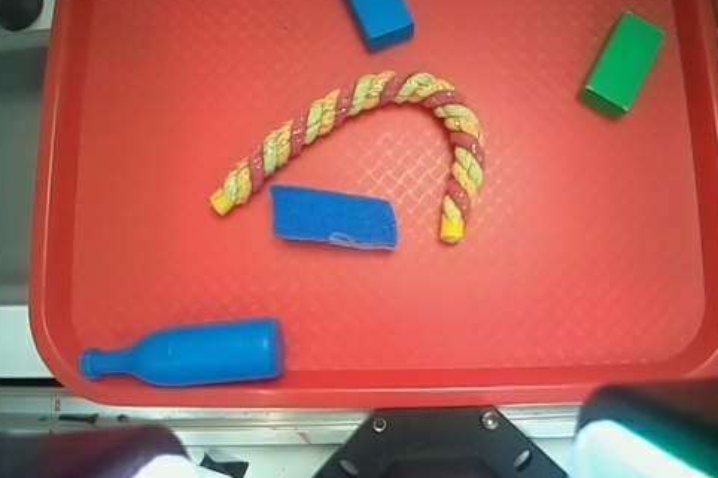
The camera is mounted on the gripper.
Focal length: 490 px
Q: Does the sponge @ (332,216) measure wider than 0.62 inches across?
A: yes
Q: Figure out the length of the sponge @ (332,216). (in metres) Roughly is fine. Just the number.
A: 0.07
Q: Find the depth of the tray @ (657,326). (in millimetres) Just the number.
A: 282
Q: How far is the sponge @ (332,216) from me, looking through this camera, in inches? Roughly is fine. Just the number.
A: 10
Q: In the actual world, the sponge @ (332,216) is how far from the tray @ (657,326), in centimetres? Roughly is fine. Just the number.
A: 20
